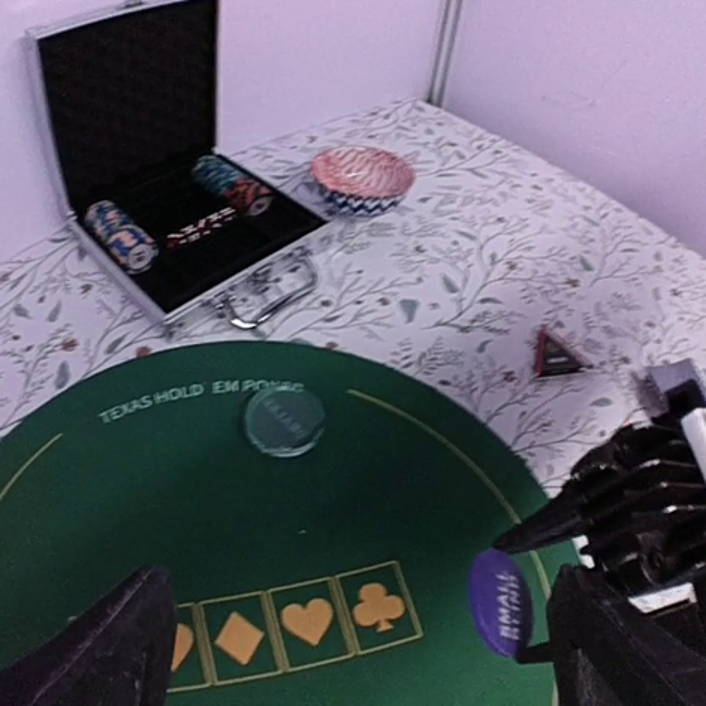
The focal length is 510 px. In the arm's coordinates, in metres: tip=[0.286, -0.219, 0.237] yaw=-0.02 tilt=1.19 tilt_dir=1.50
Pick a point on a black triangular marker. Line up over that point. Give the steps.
Black triangular marker: at (557, 361)
Going straight down, the gripper lands at: (314, 679)
Error right in the image ≈ 0.211 m
Error up in the image ≈ 0.269 m
Image right, in the arm's axes = (cos(yaw), sin(yaw)) = (cos(-0.02), sin(-0.02)) = (1.000, -0.020)
Image up, in the arm's axes = (-sin(yaw), cos(yaw)) = (0.020, 1.000)
Move = error right · image right + error up · image up = 0.211 · (1.000, -0.020) + 0.269 · (0.020, 1.000) = (0.216, 0.265) m
Goal = tip + move = (0.286, -0.219) + (0.216, 0.265) = (0.502, 0.046) m
Distance to move = √(0.216² + 0.265²) = 0.342 m
Lined up to begin with (within 0.02 m)? 0.342 ≥ 0.02, so no
